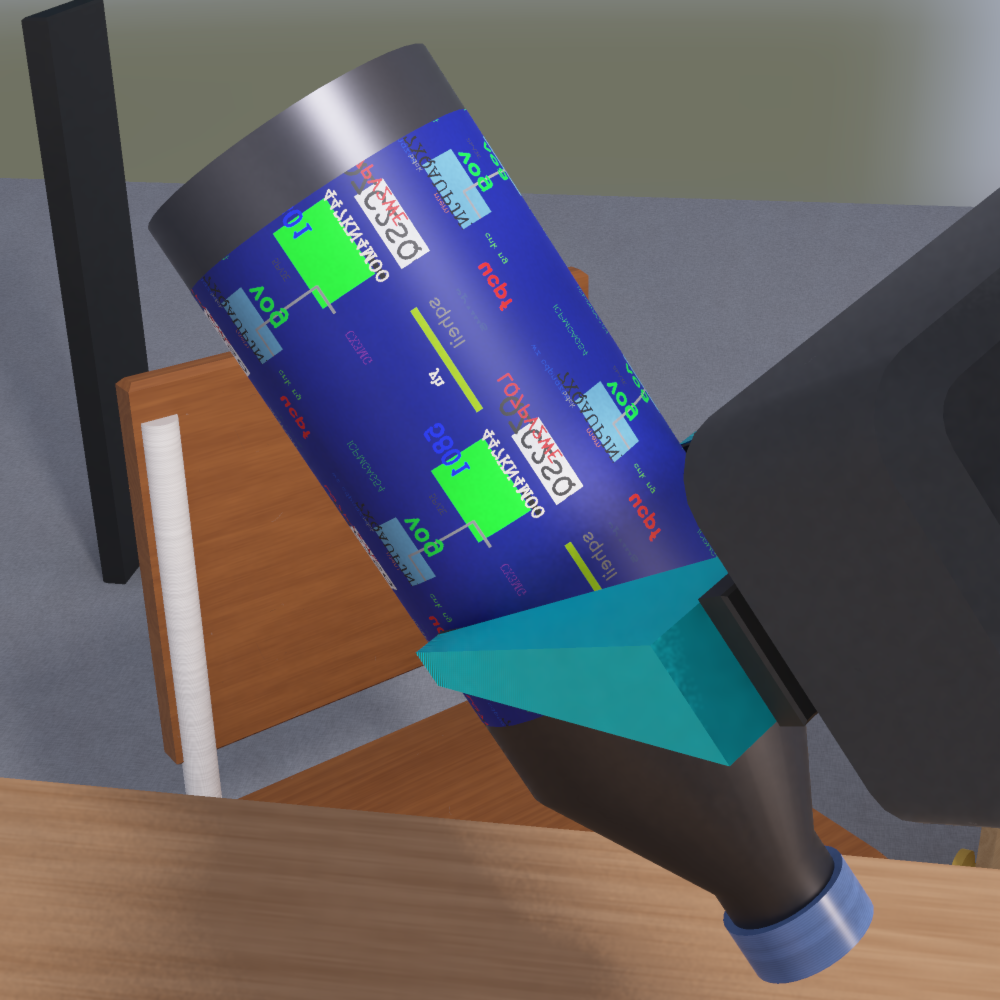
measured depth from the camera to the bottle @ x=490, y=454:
28 cm
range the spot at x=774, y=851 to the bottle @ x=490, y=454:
10 cm
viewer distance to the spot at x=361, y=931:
45 cm
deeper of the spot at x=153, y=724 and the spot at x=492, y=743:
the spot at x=153, y=724
